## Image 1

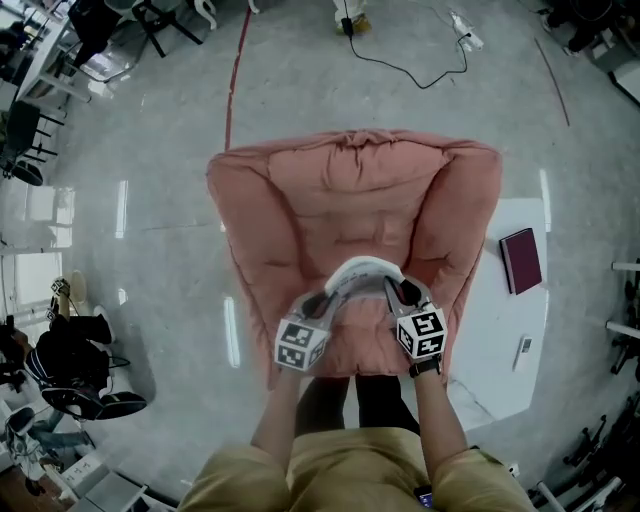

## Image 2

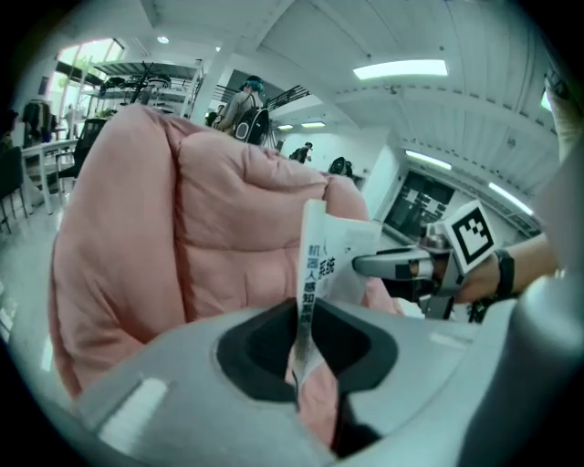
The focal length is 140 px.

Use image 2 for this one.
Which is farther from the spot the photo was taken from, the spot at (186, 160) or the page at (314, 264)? The spot at (186, 160) is the farther one.
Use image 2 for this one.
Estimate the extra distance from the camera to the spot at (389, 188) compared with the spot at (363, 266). It's 362.0 cm farther away.
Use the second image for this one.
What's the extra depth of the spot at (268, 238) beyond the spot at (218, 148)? Just about 10.7 cm.
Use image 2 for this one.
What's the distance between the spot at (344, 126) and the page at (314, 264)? I'd say 463.5 cm.
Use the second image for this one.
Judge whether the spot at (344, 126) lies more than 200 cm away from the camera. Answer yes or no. yes
